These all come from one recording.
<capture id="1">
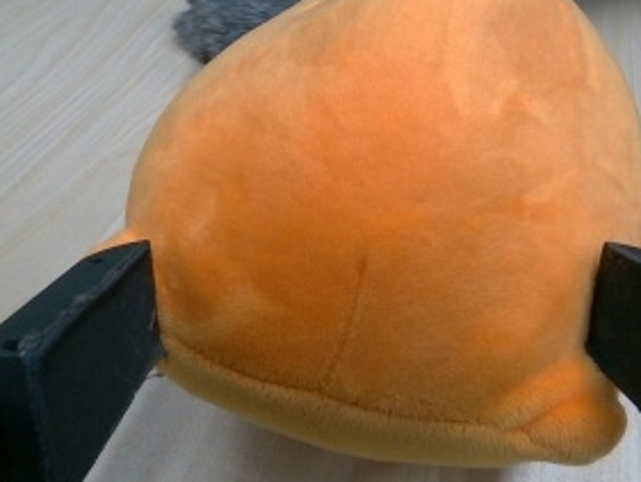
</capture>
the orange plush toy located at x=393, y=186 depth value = 81 mm
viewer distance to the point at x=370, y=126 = 81 mm
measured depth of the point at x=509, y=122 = 84 mm
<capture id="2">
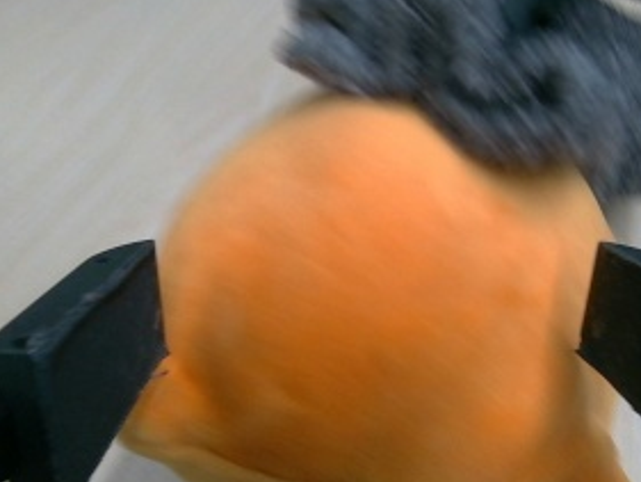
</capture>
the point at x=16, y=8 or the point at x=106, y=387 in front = The point at x=106, y=387
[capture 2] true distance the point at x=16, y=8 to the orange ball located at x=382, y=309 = 446 mm
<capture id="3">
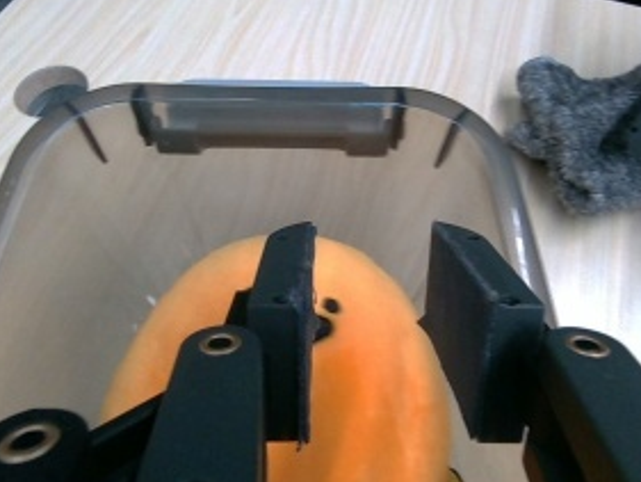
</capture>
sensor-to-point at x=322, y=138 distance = 191 mm
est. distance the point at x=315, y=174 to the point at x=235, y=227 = 51 mm
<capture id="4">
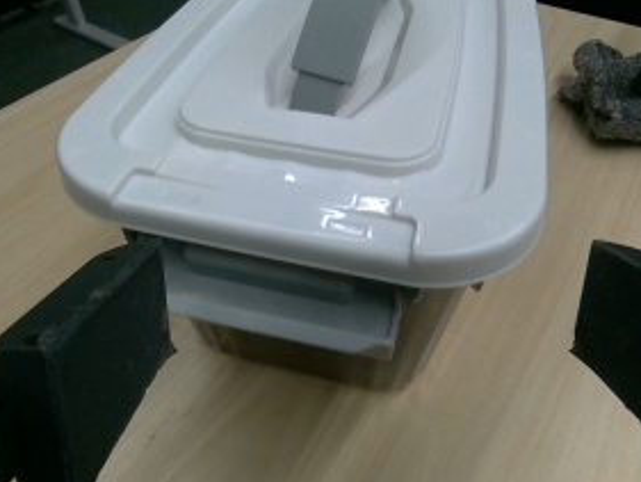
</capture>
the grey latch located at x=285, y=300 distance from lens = 161 mm
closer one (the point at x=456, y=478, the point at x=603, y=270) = The point at x=603, y=270
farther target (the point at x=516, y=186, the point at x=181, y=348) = The point at x=181, y=348
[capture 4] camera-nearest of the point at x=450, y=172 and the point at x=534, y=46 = The point at x=450, y=172
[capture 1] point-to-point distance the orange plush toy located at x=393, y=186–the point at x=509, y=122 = 24 mm
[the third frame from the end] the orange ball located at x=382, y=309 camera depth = 89 mm
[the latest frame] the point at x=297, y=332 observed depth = 147 mm
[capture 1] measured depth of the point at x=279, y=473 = 141 mm
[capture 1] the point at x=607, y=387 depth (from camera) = 90 mm
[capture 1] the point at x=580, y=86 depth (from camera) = 93 mm
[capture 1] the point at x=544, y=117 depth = 87 mm
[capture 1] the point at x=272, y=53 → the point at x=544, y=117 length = 50 mm
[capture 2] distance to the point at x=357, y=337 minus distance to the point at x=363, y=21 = -40 mm
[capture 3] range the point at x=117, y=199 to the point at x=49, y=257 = 40 mm
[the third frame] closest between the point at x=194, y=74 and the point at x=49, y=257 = The point at x=49, y=257
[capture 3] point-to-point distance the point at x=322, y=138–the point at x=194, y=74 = 205 mm
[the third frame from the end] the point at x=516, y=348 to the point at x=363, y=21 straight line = 90 mm
